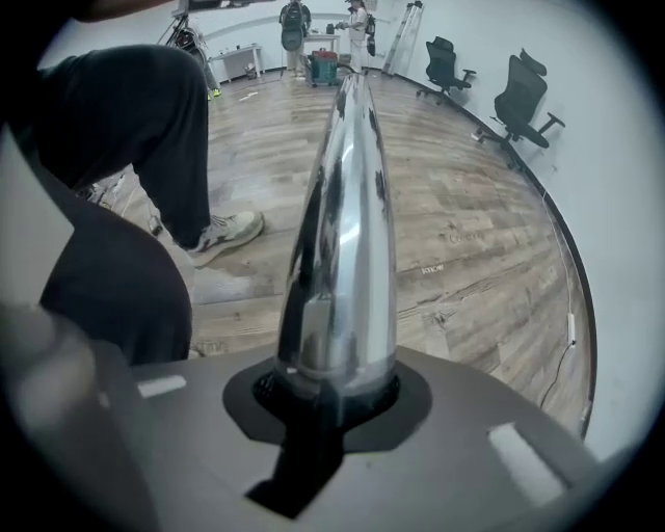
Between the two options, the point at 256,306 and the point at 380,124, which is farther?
the point at 380,124

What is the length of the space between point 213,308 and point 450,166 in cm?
120.7

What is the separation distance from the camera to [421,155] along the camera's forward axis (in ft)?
2.199

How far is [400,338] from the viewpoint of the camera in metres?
0.358

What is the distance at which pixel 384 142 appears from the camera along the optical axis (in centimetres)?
69.1

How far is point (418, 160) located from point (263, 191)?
73.8 cm

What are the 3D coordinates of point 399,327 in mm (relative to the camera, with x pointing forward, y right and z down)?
(369, 179, 176)

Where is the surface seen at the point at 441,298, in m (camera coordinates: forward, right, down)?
(0.398, 0.324, 0.113)

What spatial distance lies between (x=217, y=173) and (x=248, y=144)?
0.241 m

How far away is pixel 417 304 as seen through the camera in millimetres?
391

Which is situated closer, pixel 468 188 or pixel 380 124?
pixel 468 188

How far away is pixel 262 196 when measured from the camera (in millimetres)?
524

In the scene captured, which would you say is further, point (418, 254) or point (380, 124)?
point (380, 124)

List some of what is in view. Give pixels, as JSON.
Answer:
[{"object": "chrome hose tube", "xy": [342, 240]}]

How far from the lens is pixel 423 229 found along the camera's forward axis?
487 millimetres

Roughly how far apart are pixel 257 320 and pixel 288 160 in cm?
63.6

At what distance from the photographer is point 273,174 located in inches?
22.53

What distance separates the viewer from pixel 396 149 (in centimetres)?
67.4
